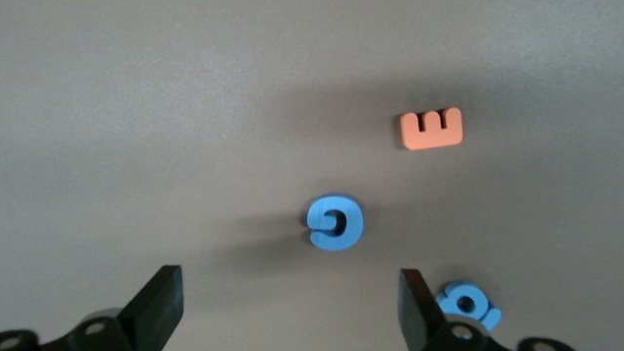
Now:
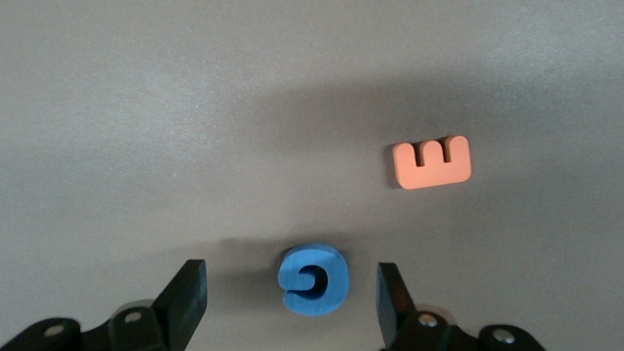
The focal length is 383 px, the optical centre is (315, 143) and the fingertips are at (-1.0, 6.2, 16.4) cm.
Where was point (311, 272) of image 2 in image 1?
[333, 215]
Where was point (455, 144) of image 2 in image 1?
[450, 114]
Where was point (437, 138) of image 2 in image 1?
[436, 109]
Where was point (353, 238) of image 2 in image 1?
[367, 189]
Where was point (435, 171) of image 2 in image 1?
[434, 136]
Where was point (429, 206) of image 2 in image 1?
[428, 165]
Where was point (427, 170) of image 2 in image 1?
[428, 135]
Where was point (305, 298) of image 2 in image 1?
[328, 236]
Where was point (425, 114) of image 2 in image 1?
[427, 90]
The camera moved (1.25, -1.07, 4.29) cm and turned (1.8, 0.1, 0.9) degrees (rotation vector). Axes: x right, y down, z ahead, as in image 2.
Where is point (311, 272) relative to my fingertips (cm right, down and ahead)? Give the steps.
Match in image 1: (333, 215)
Lens distortion: small
With the camera's turn undone = (333, 215) rotated by (-1.8, -0.1, -0.9) degrees = (334, 227)
Disparity in y = 227 - 272 = -45 px
Pixels from centre = 227 - 143 = 84 px
Depth = (focal length * move down - pixels from centre * move ahead) / disparity = (383 * (-1.07) - 84 * 4.29) / (-45) = (-409.81 - 360.36) / (-45) = -770.17 / (-45) = 17.1 cm
Right of the camera = (x - centre x) * depth / focal length = (311 - 315) * 17.1 / 383 = -0.2 cm
Down from the camera = (y - centre y) * depth / focal length = (272 - 143) * 17.1 / 383 = 5.8 cm
Offset = (right, down, depth) - fingertips = (-0.2, 5.8, 17.1) - (-1.0, 6.2, 16.4) = (0.8, -0.4, 0.7) cm
Is that point where the fingertips would close? maybe
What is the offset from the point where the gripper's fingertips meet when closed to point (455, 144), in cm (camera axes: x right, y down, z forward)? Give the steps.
Match in image 1: (450, 114)
Lens distortion: small
With the camera's turn undone = (450, 114) rotated by (-1.8, -0.1, -0.9) degrees = (449, 124)
Disparity in y = 124 - 144 = -20 px
Pixels from centre = 124 - 143 = -19 px
Depth = (focal length * move down - pixels from centre * move ahead) / disparity = (383 * (-1.07) - (-19) * 4.29) / (-20) = (-409.81 - (-81.51)) / (-20) = -328.3 / (-20) = 16.4 cm
Right of the camera = (x - centre x) * depth / focal length = (455 - 315) * 16.4 / 383 = 6.0 cm
Down from the camera = (y - centre y) * depth / focal length = (144 - 143) * 16.4 / 383 = 0.0 cm
Offset = (right, down, depth) - fingertips = (6.0, 0.0, 16.4) - (-1.0, 6.2, 16.4) = (7.0, -6.2, 0.0) cm
Is that point where the fingertips would close? no
